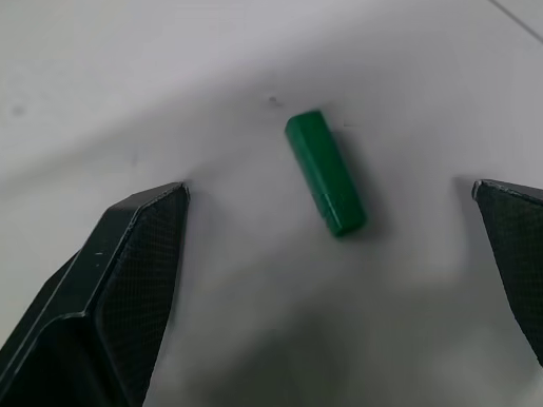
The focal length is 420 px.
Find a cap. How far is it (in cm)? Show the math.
Location: (326, 174)
Opposite edges: (300, 114), (351, 232)
Size in the image = √((351 - 300)² + (232 - 114)²) = 129 px
Actual size ≈ 3.4 cm
Depth = focal length × actual size / size in the image = 420 × 3.4 / 129 = 11.1 cm
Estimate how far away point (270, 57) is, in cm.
13.0
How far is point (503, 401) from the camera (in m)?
0.085
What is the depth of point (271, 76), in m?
0.126
